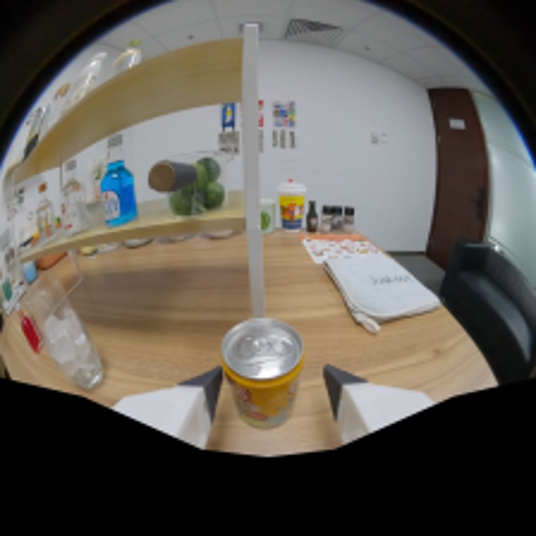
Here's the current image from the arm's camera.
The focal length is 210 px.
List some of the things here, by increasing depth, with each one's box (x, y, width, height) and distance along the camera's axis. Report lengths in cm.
1. yellow beverage can: [223, 318, 81, 110]; 11.9 cm
2. green lime: [191, 163, 17, 28]; 15.3 cm
3. green lime: [199, 158, 21, 24]; 15.3 cm
4. blue liquid bottle: [100, 134, 39, 93]; 15.4 cm
5. green lime: [170, 189, 21, 26]; 15.7 cm
6. green lime: [191, 189, 15, 26]; 15.9 cm
7. green lime: [203, 182, 22, 29]; 16.8 cm
8. wooden shelf: [22, 191, 224, 72]; 17.3 cm
9. white fabric pouch: [323, 254, 117, 79]; 31.4 cm
10. spice jar: [330, 206, 15, 26]; 61.0 cm
11. spice jar: [321, 206, 12, 26]; 61.3 cm

